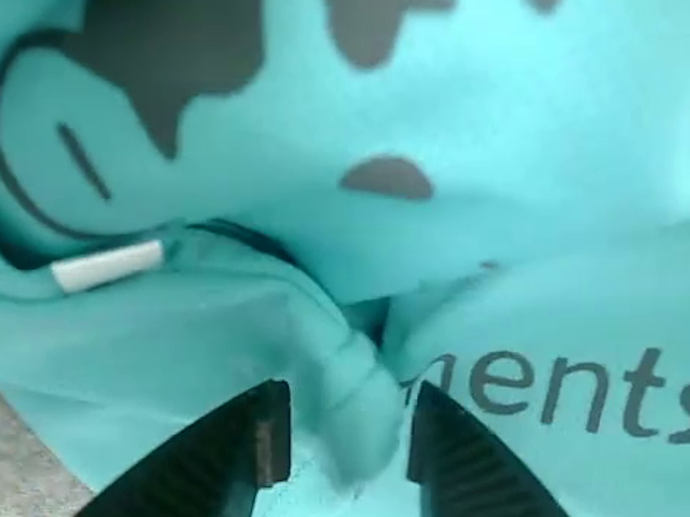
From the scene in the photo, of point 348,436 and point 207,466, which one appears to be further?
point 348,436

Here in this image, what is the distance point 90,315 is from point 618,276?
90 mm

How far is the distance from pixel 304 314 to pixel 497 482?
0.042 m

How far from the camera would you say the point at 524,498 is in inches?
3.81

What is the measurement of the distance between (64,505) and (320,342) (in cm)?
10.1

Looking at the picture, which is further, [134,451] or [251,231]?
[134,451]

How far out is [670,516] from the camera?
5.64 inches

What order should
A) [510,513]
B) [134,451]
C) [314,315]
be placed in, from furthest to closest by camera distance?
1. [134,451]
2. [314,315]
3. [510,513]

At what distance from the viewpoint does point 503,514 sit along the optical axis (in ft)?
0.307

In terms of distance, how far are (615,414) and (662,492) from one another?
1.00 inches

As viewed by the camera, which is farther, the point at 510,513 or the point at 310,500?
the point at 310,500

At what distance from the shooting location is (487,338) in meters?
0.124

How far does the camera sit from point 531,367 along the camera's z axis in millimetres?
127

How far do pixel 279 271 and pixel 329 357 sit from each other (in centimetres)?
1.8

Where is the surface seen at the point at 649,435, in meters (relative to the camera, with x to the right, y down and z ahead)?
(0.061, 0.036, 0.133)

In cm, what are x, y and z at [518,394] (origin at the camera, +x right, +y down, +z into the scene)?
(3.4, 2.7, 13.0)

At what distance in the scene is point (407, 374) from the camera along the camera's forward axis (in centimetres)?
12.9

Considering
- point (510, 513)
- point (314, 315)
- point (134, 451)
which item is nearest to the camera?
point (510, 513)

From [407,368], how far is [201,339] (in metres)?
0.040

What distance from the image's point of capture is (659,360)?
124 mm

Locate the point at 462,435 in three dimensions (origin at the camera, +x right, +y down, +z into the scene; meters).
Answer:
(0.020, 0.030, 0.112)

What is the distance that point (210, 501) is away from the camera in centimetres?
9.6

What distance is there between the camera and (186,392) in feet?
0.410
